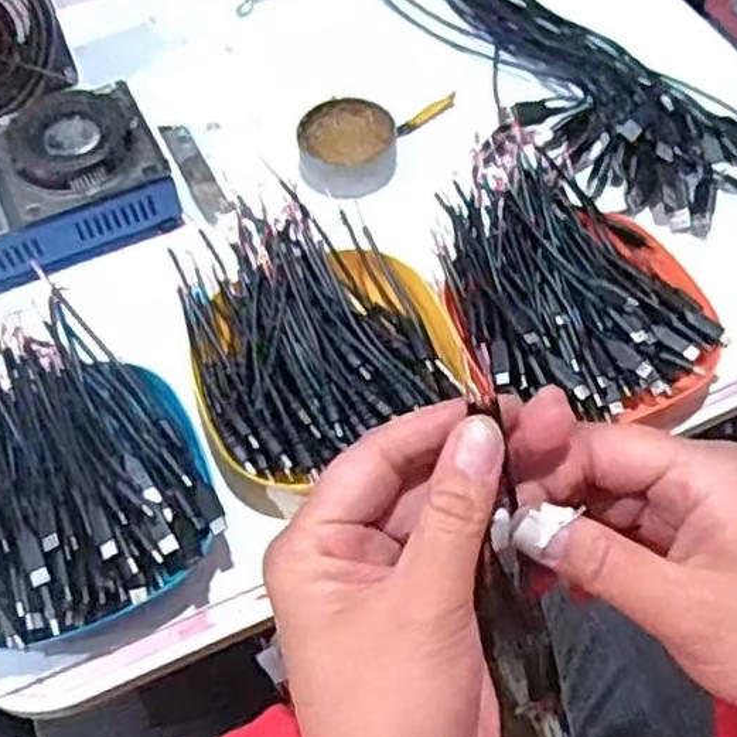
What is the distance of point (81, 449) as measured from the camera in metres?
0.453

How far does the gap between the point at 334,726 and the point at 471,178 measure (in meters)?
0.361

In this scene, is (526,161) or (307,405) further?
(526,161)

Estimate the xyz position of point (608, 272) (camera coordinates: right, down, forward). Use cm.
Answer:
(13.4, -5.4, 50.3)

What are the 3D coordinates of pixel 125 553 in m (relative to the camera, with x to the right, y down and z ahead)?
(-0.112, 0.085, 0.422)

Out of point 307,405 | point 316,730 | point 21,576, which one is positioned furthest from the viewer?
point 307,405

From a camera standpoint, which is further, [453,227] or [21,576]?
[453,227]

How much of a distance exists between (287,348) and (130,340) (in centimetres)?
8.4

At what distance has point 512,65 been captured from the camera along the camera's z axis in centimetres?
64.6

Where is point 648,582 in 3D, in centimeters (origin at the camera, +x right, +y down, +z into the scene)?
(8.5, 6.5, 26.9)

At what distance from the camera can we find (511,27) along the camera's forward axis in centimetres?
66.6

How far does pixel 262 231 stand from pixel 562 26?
296 millimetres

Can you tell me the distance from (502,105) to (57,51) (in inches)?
11.96

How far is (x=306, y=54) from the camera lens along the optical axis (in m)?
0.662

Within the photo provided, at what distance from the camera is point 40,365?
477 mm

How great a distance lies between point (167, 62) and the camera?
0.666m

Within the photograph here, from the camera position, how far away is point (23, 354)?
478 mm

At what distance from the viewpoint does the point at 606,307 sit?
0.488 metres

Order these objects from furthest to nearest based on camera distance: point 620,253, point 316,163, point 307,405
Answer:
1. point 316,163
2. point 620,253
3. point 307,405

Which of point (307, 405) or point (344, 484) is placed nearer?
point (344, 484)

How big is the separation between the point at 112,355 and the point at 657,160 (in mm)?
348

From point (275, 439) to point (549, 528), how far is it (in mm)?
206

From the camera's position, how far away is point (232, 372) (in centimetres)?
48.3
